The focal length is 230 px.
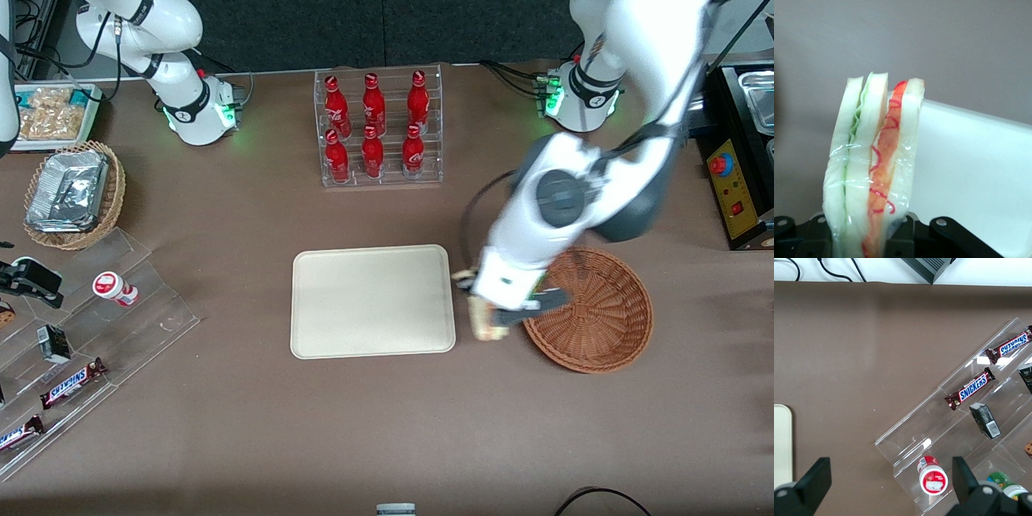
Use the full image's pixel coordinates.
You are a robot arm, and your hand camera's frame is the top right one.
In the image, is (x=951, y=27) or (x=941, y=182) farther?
(x=941, y=182)

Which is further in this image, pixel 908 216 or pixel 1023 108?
pixel 1023 108

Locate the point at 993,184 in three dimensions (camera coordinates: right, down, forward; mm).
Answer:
(167, 102, 427)

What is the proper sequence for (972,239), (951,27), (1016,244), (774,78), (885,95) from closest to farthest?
(972,239), (885,95), (774,78), (951,27), (1016,244)

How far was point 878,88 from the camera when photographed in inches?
5.70

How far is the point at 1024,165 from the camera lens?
1.411 feet

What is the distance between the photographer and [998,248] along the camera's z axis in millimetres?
457

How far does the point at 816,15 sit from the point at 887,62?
125 mm

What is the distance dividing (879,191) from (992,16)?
0.367 meters

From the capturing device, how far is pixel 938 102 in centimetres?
38.1

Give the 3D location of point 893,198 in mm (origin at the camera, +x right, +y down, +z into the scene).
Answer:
(-5, 34, 108)

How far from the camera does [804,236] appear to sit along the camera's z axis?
10.0 centimetres

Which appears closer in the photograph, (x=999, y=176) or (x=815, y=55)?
(x=815, y=55)

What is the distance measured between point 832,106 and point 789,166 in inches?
4.84

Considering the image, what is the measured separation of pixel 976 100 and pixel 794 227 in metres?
0.349

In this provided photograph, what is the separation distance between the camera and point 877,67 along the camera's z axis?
35.3 cm

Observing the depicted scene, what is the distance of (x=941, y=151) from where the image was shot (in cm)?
39.8

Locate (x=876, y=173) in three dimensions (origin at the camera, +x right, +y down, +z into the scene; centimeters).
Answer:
(-1.4, 2.3, 11.3)

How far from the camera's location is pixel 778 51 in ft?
1.058

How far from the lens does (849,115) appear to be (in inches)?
5.17

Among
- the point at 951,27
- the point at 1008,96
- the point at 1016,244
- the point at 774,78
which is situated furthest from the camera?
the point at 1016,244

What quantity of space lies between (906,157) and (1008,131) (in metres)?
0.346

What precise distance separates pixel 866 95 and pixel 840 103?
22.7 centimetres
